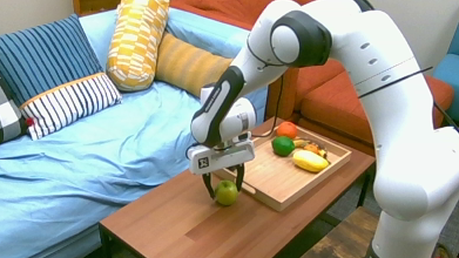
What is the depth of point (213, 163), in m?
1.345
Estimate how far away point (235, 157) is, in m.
1.360
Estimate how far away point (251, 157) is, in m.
1.377
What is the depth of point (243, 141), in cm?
133.7
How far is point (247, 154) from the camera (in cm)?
136.8
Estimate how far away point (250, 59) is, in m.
1.012
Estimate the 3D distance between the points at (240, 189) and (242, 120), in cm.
29.8
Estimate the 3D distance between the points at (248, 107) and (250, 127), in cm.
5.3
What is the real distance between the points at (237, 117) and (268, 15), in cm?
29.7
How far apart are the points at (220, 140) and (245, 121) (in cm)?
8.9
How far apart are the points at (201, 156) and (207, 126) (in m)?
0.194
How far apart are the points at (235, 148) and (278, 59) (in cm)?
41.2
